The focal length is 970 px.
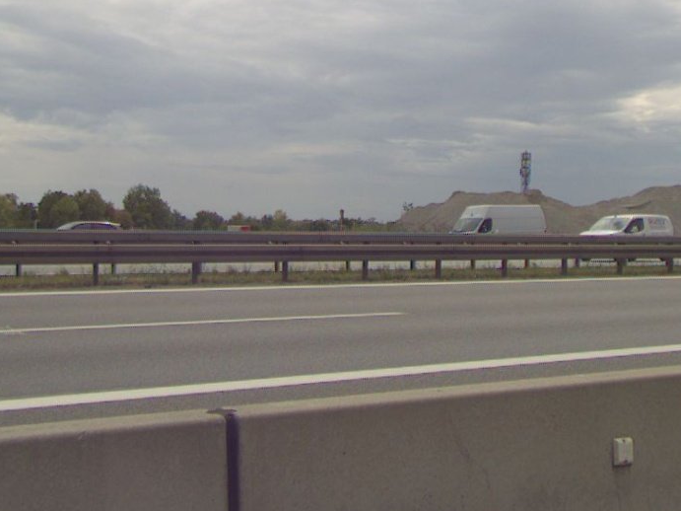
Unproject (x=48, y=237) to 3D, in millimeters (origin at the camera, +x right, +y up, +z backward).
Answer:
(-4881, 288, -15835)

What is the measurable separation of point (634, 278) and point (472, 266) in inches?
136

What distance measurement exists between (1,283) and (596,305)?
30.0 ft

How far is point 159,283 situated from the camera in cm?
1570

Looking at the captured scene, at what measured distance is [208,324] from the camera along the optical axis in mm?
11214

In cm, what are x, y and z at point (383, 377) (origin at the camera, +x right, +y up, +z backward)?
(35, -99, -841)

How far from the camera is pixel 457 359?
31.2 ft

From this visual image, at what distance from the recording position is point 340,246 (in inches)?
772

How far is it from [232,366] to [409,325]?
3.71m

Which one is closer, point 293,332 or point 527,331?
point 293,332

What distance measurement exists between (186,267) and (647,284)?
8.77m

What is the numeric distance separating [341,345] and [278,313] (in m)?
2.71

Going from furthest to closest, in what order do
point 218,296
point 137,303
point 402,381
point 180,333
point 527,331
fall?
point 218,296, point 137,303, point 527,331, point 180,333, point 402,381

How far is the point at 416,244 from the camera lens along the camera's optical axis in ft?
68.6

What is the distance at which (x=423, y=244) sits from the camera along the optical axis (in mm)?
20935

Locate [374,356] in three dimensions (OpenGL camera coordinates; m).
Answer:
(0.30, -0.92, -9.42)

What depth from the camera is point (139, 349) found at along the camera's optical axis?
9.14 metres

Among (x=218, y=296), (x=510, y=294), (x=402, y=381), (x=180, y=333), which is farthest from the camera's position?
(x=510, y=294)

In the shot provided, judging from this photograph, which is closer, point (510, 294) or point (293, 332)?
point (293, 332)

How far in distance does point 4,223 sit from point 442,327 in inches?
308

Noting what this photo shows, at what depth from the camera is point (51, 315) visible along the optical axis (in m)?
11.6

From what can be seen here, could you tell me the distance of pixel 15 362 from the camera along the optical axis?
8.26 metres

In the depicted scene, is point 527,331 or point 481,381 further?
point 527,331
